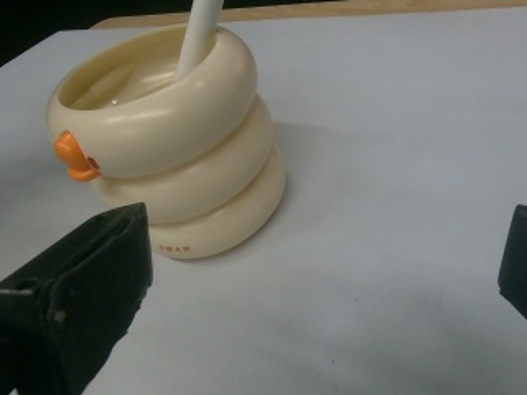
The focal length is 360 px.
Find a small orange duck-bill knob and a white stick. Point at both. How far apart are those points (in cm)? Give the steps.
Small orange duck-bill knob: at (83, 168), depth ≈ 14.7 cm
White stick: at (195, 35), depth ≈ 16.4 cm
Difference in the image plane ≈ 7.6 cm
Depth difference = 16.4 - 14.7 = 1.7 cm
Total distance = √(difference in the image plane² + depth difference²) = √(7.6² + 1.7²) = 7.8 cm
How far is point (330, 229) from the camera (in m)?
0.203
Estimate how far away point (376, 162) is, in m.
0.230
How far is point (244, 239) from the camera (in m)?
0.196
